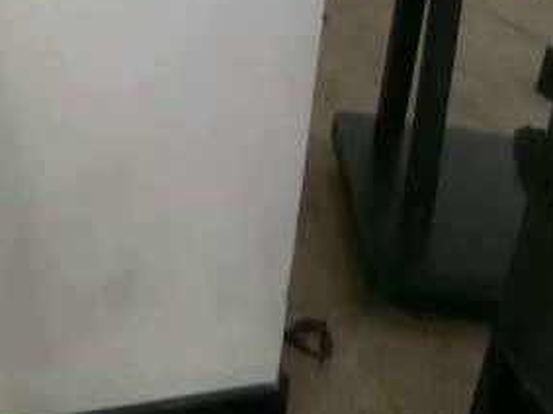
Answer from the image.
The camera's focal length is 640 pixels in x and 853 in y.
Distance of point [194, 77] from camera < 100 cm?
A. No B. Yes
B
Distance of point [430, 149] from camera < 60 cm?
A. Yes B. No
B
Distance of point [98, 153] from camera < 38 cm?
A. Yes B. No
B
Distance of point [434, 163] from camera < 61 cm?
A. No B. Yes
A
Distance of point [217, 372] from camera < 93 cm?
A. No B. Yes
B
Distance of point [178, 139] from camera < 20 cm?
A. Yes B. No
B
